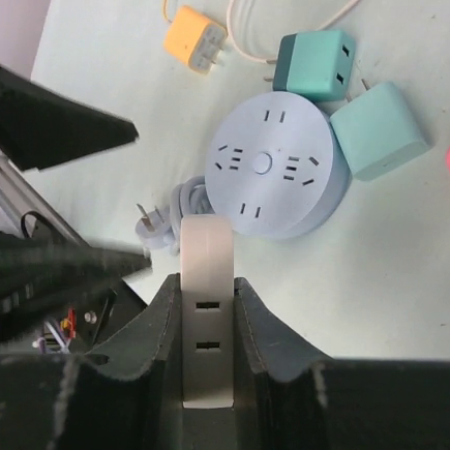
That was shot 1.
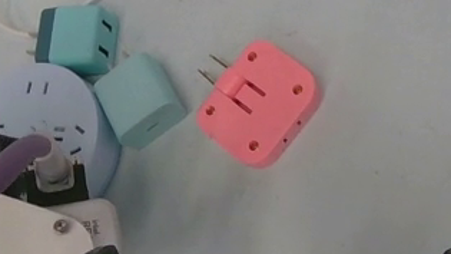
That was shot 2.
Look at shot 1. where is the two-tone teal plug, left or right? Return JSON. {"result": "right"}
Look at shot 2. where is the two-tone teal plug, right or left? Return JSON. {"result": "left"}
